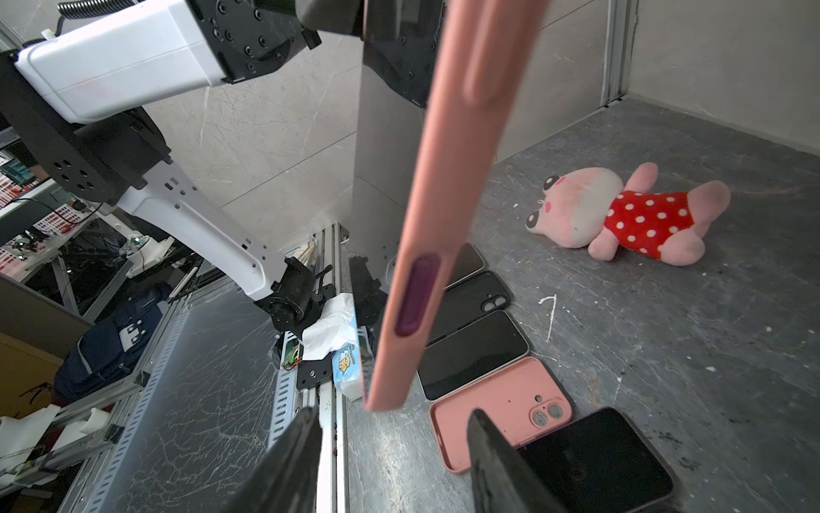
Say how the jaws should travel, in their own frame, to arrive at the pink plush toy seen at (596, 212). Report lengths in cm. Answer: right 26.6 cm, then down 3.3 cm, then forward 30.6 cm
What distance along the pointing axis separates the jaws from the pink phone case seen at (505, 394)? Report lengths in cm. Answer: 17.8 cm
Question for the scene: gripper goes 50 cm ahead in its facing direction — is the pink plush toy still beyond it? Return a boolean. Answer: false
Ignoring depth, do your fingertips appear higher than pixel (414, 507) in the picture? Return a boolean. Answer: true
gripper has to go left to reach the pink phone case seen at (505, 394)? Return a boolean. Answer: false
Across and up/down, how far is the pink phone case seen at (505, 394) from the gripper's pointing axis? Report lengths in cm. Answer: right 13.0 cm, then down 20.3 cm
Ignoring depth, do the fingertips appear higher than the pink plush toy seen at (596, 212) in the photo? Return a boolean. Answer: false
